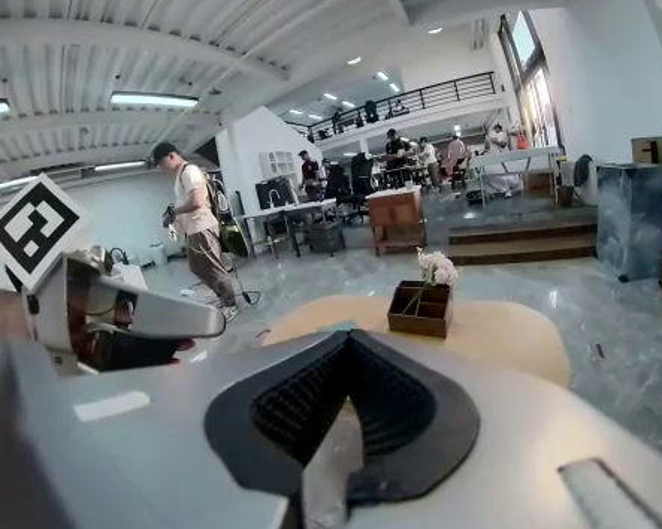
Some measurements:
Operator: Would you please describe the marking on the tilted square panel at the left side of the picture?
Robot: It has a blocky black-and-white pattern, like a fiducial marker.
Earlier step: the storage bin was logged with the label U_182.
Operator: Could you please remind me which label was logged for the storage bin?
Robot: The storage bin was logged with the label U_182.
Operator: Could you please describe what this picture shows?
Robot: A wrist or hand-held gripper camera looks out over a table with a brown compartmented box and pale flowers, in a bright, open workspace where several people are standing or working.
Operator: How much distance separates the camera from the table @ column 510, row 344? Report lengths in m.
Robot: roughly 0.52m
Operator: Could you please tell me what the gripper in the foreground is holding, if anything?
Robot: The gripper doesn't appear to be holding anything.
